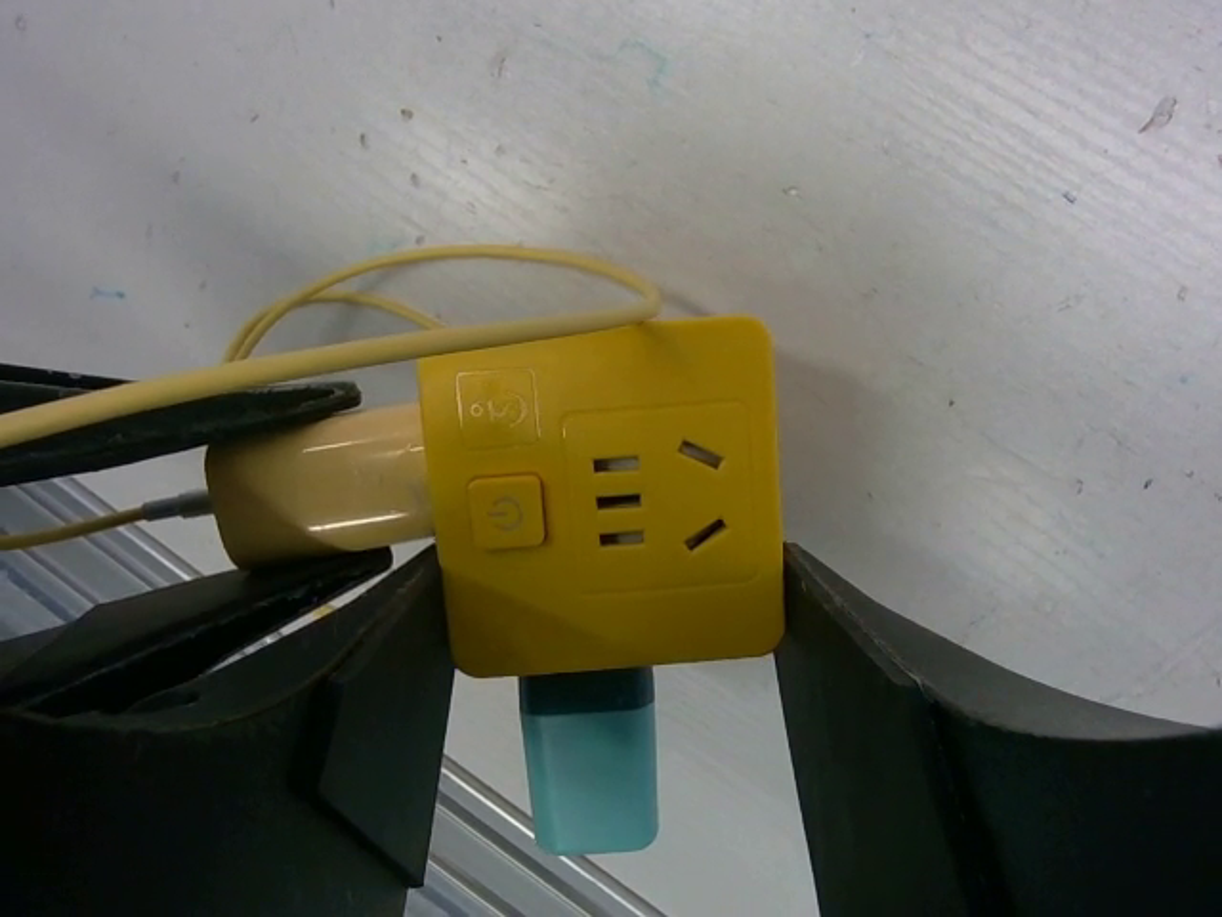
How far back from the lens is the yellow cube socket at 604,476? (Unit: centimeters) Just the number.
12.1
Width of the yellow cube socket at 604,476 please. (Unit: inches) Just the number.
2.2
